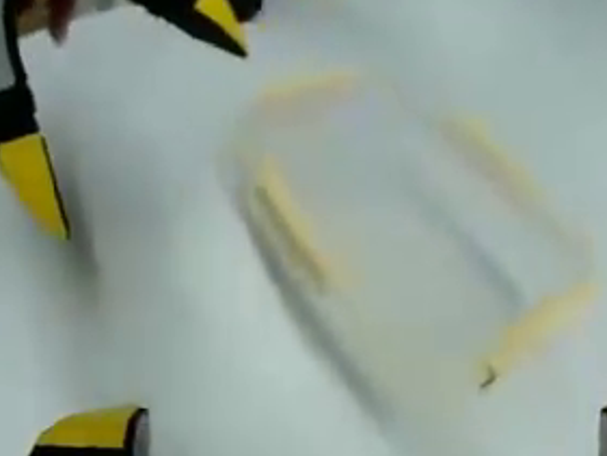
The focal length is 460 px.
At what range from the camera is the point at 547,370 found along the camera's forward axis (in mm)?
208

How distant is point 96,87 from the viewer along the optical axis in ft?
1.22

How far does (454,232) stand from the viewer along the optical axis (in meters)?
0.27

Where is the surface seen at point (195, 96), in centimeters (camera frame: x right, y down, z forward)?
(-9.1, -10.6, 35.9)

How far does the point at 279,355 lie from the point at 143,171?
161 millimetres

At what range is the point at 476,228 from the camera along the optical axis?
272 mm

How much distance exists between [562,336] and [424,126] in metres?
0.19

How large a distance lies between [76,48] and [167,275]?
323 millimetres

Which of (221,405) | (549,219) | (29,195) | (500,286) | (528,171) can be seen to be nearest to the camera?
(29,195)

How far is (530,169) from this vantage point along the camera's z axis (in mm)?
309

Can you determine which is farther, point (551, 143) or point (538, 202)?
point (551, 143)

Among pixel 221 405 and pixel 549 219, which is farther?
pixel 549 219

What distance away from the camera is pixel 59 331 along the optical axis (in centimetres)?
22.2

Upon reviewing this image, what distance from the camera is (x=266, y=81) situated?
374 mm

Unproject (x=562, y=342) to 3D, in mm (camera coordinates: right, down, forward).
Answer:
(140, 66, 218)

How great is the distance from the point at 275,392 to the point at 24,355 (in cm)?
14.0

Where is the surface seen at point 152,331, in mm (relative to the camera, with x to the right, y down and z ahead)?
(-79, 54, 226)

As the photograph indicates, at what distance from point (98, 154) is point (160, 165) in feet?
0.18

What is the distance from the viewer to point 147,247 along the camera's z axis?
0.26 meters

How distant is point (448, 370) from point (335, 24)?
1.228 feet

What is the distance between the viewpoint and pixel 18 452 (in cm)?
17.6

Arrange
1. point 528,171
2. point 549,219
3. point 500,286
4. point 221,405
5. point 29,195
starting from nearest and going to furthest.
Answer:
point 29,195 → point 221,405 → point 500,286 → point 549,219 → point 528,171

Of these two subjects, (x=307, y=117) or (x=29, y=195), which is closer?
(x=29, y=195)
